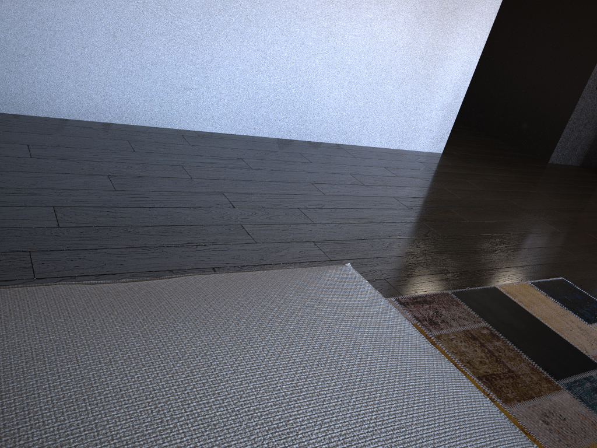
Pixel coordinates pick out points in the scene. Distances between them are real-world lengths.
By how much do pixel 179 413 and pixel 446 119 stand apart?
3.81 meters

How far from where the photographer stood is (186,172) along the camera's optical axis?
2476 millimetres

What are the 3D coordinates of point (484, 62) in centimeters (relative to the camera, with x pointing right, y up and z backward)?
(204, 181, -566)

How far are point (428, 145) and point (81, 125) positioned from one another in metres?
2.60

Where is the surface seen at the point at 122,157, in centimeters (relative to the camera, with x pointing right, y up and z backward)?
(-83, 33, -243)

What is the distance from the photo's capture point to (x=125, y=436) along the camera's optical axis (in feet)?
2.03

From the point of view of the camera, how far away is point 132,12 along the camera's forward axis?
2602 mm

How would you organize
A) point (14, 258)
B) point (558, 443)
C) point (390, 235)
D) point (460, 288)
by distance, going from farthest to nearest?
point (390, 235)
point (460, 288)
point (14, 258)
point (558, 443)

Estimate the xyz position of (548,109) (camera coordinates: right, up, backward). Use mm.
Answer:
(2444, 1151, -5045)

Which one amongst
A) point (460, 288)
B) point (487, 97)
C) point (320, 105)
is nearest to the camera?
point (460, 288)

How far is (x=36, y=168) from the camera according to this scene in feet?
6.87

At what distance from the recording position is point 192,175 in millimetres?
2451

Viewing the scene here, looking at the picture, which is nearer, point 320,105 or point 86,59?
point 86,59

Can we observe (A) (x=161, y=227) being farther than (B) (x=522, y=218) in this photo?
No

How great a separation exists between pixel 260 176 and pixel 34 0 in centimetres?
131

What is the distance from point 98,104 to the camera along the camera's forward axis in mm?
2742

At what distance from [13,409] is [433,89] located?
371cm

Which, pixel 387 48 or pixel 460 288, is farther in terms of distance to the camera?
pixel 387 48

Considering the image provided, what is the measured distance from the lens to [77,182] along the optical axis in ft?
6.82

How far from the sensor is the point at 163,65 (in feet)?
9.19

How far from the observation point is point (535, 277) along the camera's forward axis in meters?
2.43

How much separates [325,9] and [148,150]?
1397mm

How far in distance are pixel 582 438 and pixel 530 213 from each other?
7.00 feet
